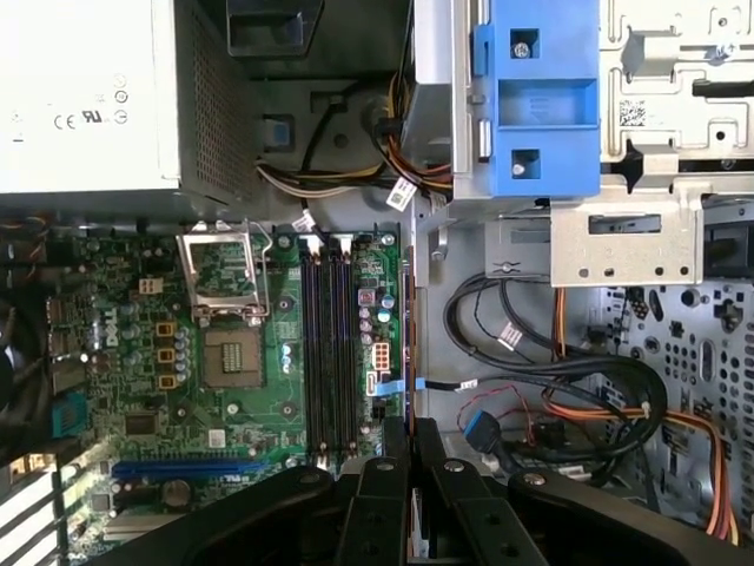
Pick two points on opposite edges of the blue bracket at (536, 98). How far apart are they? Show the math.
Real size ≈ 4.1 cm
Opposite edges: (488, 99), (599, 98)
Size in the image = √((599 − 488)² + (99 − 98)²) = 111 px
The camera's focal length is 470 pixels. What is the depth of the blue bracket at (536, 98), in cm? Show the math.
Depth = focal length × real size ÷ size in the image = 470 × 4.1 ÷ 111 = 17.4 cm
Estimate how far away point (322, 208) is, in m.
0.33
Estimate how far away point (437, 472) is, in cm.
11.7
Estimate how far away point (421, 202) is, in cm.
32.7
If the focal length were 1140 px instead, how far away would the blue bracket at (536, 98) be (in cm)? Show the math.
Depth = focal length × real size ÷ size in the image = 1140 × 4.1 ÷ 111 = 42.1 cm
